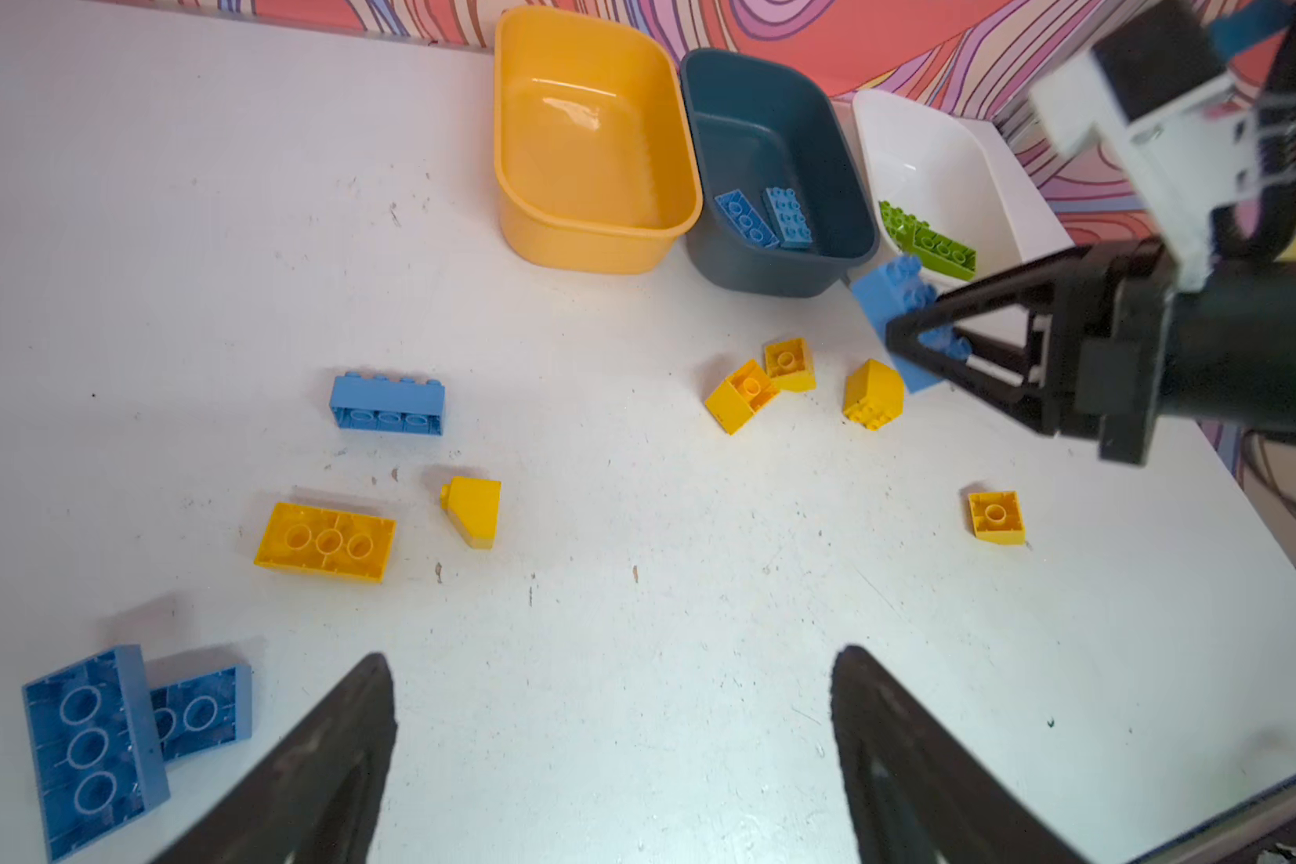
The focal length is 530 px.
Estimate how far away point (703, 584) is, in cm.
35.1
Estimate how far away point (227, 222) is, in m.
0.378
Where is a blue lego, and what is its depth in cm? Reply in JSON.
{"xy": [97, 755], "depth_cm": 21.4}
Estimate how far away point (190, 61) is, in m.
0.432
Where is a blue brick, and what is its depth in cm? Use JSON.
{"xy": [202, 710], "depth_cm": 24.4}
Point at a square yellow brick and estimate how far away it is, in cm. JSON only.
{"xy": [876, 386], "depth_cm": 42.5}
